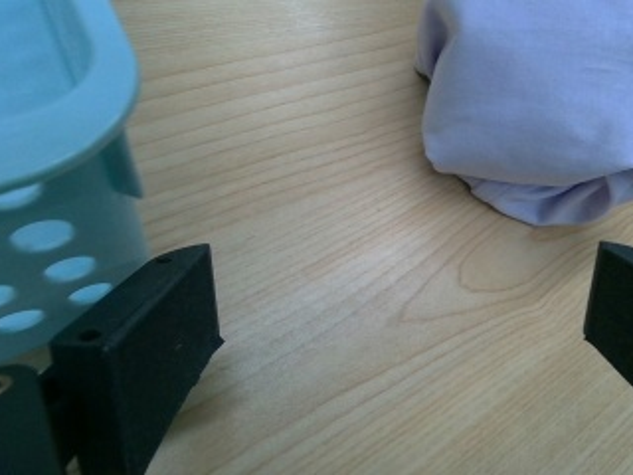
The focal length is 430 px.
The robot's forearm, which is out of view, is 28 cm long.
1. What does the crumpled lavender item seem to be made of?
It seems to be made of fabric.
2. Along the viewing direction, how far away is the pale blue perforated plastic basket at column 26, row 149?
56 millimeters
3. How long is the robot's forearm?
28 cm
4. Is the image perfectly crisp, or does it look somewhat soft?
The image looks somewhat soft and slightly grainy.
5. camera to the surface at column 266, row 22 distance pls
206 millimeters
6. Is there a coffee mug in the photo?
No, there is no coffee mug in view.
7. The surface at column 230, row 68 closer than 100 millimeters to the lens?
No
8. Depth comparison between the surface at column 396, row 416 and the surface at column 418, row 155: which is farther?
The surface at column 418, row 155
